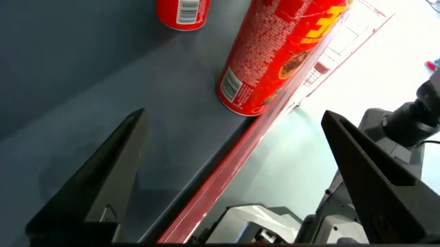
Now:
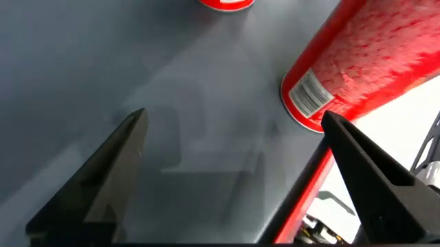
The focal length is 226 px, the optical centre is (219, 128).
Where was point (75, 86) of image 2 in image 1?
[60, 72]
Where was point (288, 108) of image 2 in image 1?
[221, 98]
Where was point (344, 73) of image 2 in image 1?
[244, 65]
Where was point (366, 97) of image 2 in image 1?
[258, 81]
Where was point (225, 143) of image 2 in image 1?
[171, 117]
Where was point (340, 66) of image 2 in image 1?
[241, 61]
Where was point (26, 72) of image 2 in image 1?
[22, 59]
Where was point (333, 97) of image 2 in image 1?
[242, 83]
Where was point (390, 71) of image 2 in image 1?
[264, 62]
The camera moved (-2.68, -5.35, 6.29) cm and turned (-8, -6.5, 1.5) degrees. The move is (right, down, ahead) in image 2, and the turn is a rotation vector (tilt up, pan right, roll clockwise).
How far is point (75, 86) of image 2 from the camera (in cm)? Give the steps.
In image 1: (60, 72)
Lens distortion: small
Without the rotation = (60, 72) rotated by (8, 6.5, -1.5) degrees = (88, 46)
Parallax in y = 46 - 86 = -40 px
Pixels from centre = 46 - 128 = -82 px
Depth = (focal length * move down - pixels from centre * move ahead) / parallax = (226 * (-5.35) - (-82) * 6.29) / (-40) = (-1209.1 - (-515.78)) / (-40) = -693.32 / (-40) = 17.3 cm
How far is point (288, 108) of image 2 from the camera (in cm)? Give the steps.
In image 1: (221, 98)
Lens distortion: small
Without the rotation = (221, 98) rotated by (8, 6.5, -1.5) degrees = (246, 64)
Parallax in y = 64 - 108 = -44 px
Pixels from centre = 64 - 128 = -64 px
Depth = (focal length * move down - pixels from centre * move ahead) / parallax = (226 * (-5.35) - (-64) * 6.29) / (-44) = (-1209.1 - (-402.56)) / (-44) = -806.54 / (-44) = 18.3 cm
